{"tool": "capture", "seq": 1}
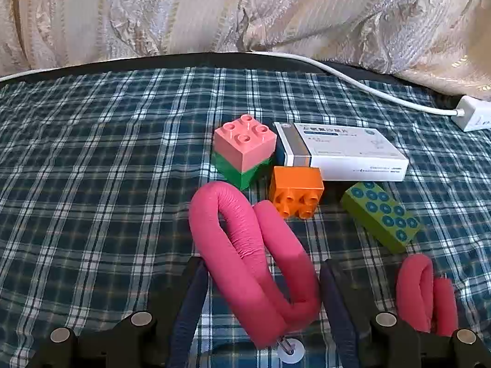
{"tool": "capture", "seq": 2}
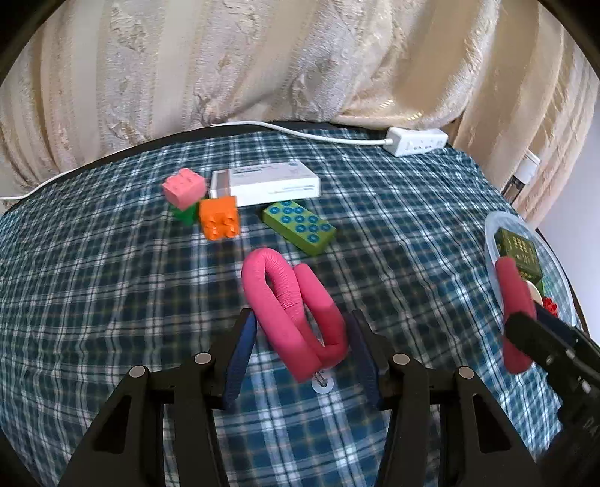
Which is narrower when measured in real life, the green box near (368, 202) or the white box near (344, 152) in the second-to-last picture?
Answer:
The green box
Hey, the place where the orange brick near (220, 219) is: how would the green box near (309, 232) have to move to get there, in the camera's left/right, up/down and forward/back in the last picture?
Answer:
0.072 m to the left; 0.011 m up; 0.012 m back
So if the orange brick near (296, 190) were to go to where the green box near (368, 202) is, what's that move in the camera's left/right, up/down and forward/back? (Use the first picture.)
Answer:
0.054 m to the right; 0.009 m down; 0.018 m forward
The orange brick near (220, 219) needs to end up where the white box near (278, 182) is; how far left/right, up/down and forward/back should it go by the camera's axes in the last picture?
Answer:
0.045 m to the right; 0.035 m up; 0.019 m forward
